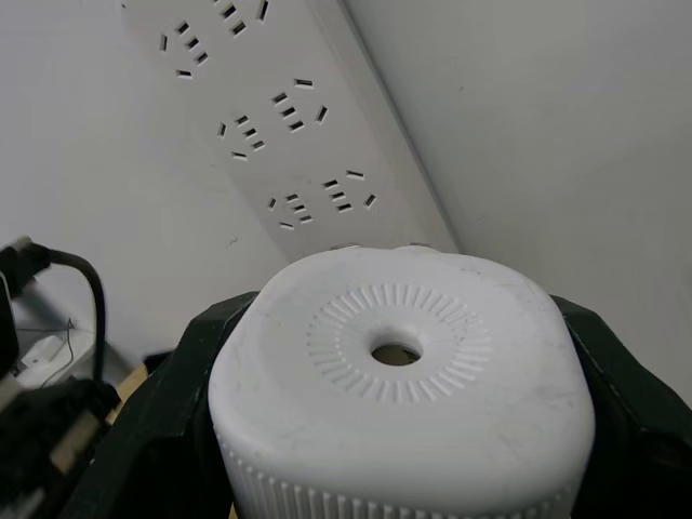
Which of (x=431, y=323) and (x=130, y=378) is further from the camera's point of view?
(x=130, y=378)

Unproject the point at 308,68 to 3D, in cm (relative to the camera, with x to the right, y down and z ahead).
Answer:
(-1.5, -7.1, 15.4)

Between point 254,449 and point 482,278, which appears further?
point 482,278

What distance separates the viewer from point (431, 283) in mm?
79

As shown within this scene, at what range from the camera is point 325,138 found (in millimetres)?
169

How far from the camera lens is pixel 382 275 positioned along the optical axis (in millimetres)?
81

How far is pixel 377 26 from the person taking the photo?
0.581ft

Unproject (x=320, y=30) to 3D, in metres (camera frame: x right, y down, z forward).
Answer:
(-0.010, -0.082, 0.146)

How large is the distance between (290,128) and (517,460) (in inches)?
5.86

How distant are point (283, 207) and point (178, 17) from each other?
85 millimetres

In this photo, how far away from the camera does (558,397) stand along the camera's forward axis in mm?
57

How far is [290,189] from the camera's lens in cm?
18.8

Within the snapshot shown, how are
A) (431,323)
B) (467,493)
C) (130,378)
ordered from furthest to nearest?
(130,378) > (431,323) > (467,493)

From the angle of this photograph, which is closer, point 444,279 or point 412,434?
point 412,434

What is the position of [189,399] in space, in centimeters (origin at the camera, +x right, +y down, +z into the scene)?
(-2.3, 2.0, 6.0)

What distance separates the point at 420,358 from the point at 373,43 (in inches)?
6.20

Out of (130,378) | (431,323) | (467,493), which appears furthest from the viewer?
(130,378)

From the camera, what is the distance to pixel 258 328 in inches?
2.66

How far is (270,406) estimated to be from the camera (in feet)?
0.185

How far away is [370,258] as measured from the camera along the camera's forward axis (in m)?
0.087

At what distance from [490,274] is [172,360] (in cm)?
5.9

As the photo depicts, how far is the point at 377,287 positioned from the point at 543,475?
0.039 meters
